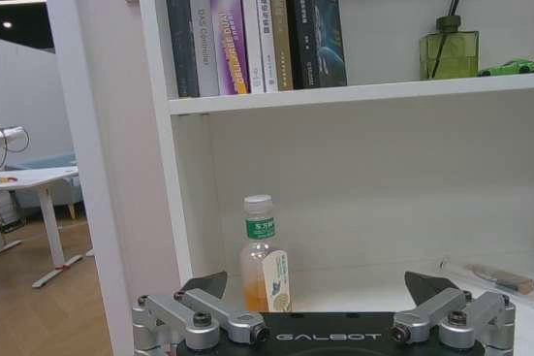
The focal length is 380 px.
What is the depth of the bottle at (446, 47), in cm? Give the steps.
Physical size ≈ 9.7 cm
Opposite edges: (421, 47), (478, 47)
Apparent size = 478 − 421 = 57 px
Depth = focal length × physical size ÷ apparent size = 380 × 9.7 ÷ 57 = 64.7 cm
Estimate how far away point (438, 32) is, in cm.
67.8
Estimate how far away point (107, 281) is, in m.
0.710
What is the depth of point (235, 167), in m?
0.731
